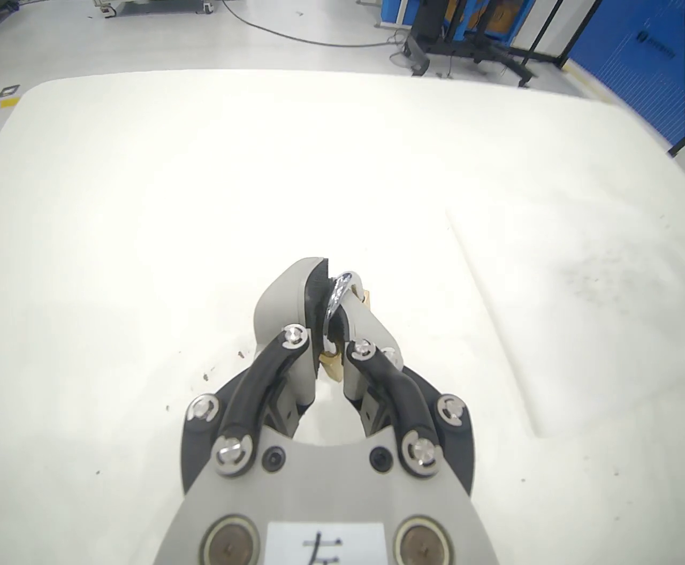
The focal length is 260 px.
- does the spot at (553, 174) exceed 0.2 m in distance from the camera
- yes
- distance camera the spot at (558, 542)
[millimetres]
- 140 mm
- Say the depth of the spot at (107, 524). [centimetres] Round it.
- 12 cm
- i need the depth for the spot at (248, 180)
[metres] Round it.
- 0.23 m
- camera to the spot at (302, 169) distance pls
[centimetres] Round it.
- 25 cm
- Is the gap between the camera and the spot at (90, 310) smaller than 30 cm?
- yes
